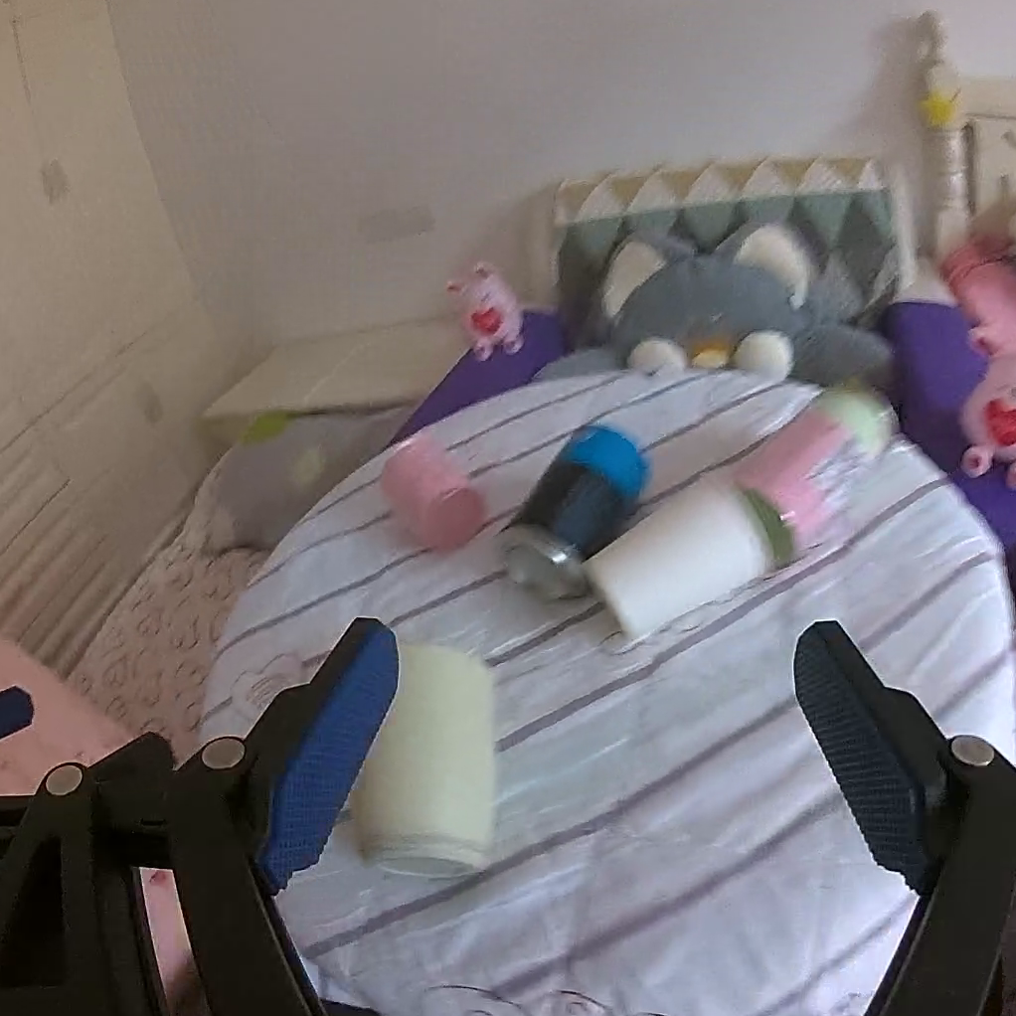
length the small pink cup near (430,494) please
Answer: 89 millimetres.
I need to know which is nearer the camera, the small pink cup near (430,494) or the white paper cup near (424,786).
Answer: The white paper cup.
The small pink cup near (430,494) — how wide is it in reality?
Answer: 61 millimetres.
Where along the depth axis is the grey cat plush, counting from the camera?
Answer: 1018 millimetres.
